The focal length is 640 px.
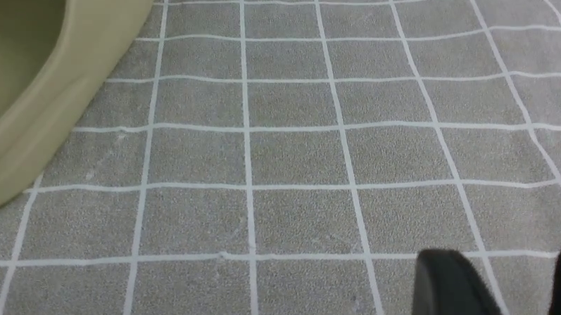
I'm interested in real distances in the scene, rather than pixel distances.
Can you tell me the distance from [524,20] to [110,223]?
10.88 inches

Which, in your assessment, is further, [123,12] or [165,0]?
[165,0]

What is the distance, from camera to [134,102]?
13.35 inches

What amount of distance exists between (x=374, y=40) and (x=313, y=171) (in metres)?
0.117

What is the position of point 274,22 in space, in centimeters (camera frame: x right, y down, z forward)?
(-0.4, -8.4, 39.6)

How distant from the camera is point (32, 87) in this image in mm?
265

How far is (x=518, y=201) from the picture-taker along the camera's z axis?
291 mm

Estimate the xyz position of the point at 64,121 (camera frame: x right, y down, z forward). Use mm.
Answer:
(-102, -17, 297)

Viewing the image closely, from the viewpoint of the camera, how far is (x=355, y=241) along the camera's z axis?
274 mm

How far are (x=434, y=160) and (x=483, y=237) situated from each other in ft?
0.158

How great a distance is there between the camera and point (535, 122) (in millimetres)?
329

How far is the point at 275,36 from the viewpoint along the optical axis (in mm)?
385

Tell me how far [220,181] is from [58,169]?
0.257 ft

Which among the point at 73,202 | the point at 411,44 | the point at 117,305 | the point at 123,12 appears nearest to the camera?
the point at 117,305

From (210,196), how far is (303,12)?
165 mm

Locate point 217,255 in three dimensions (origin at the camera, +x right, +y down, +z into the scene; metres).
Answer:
(-0.027, 0.041, 0.267)

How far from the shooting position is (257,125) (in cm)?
32.6

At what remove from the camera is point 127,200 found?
28.8 cm

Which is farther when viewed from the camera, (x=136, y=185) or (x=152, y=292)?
(x=136, y=185)

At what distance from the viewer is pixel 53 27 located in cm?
35.1

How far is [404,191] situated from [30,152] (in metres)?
0.169

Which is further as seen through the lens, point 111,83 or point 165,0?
point 165,0

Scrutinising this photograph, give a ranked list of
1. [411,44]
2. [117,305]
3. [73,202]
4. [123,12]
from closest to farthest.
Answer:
[117,305]
[73,202]
[123,12]
[411,44]
